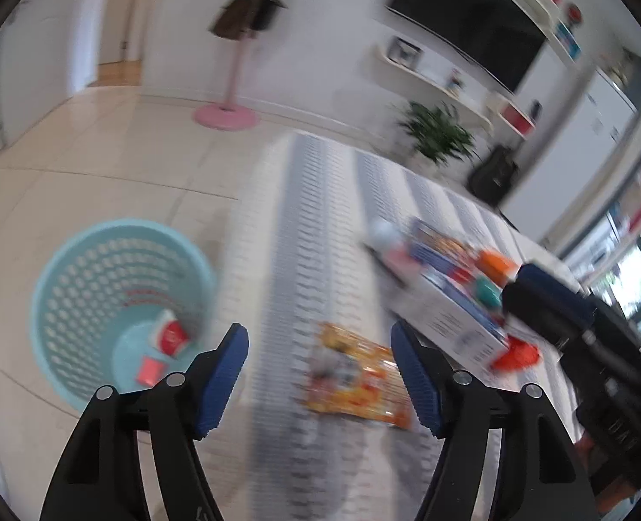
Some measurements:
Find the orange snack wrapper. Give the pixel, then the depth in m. column 357, row 381, 0.212 meters
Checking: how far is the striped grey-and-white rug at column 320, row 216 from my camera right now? Depth: 0.345 meters.
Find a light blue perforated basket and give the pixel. column 119, row 307
